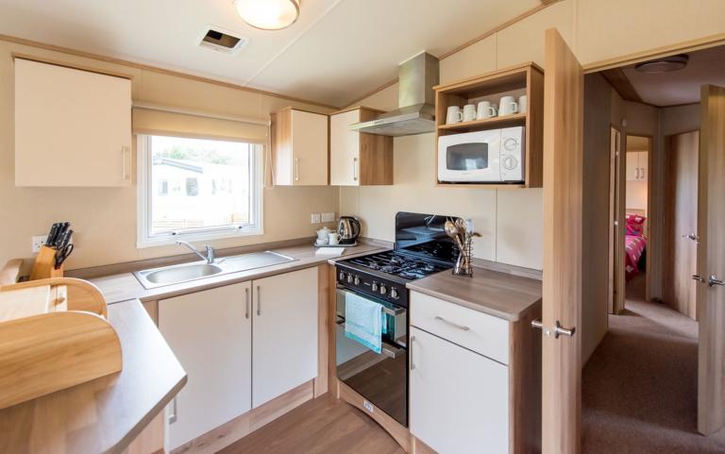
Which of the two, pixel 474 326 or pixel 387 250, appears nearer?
pixel 474 326

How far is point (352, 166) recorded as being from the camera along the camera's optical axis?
255cm

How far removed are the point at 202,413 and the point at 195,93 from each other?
6.50ft

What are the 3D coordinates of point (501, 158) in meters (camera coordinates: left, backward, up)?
(-0.69, -1.69, 0.34)

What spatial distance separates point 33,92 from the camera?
155 cm

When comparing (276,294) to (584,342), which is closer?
(276,294)

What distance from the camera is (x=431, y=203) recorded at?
2.49 metres

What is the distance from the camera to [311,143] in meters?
2.61

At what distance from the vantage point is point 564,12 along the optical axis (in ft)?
5.88

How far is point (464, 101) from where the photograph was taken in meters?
2.17

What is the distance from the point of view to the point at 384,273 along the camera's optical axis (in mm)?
2035

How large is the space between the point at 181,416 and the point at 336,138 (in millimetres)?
2039

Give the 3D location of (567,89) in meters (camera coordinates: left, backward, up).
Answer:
(-0.77, -1.28, 0.52)

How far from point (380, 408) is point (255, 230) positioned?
5.15ft

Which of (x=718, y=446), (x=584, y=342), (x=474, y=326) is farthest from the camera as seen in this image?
(x=584, y=342)

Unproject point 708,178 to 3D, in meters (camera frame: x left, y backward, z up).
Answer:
(-1.79, -1.76, 0.25)

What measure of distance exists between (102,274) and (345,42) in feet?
6.60

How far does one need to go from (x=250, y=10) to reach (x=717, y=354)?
2.89 meters

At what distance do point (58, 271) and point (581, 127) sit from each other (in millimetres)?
2536

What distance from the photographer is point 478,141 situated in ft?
5.87

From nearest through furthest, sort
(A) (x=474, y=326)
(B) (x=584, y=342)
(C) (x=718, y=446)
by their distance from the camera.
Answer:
(A) (x=474, y=326) → (C) (x=718, y=446) → (B) (x=584, y=342)

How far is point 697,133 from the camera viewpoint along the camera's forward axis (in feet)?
11.6

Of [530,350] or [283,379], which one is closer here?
[530,350]
